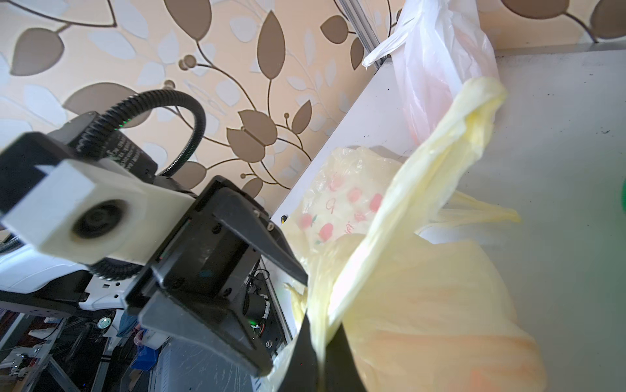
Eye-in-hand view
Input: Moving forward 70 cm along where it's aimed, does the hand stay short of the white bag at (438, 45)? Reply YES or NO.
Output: NO.
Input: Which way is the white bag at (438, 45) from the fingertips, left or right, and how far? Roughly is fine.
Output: 17 cm to the right.
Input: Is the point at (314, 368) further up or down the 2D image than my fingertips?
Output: Down.
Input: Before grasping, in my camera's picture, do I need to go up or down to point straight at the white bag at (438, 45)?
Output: Up.
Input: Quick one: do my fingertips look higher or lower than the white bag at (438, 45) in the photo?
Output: Lower.
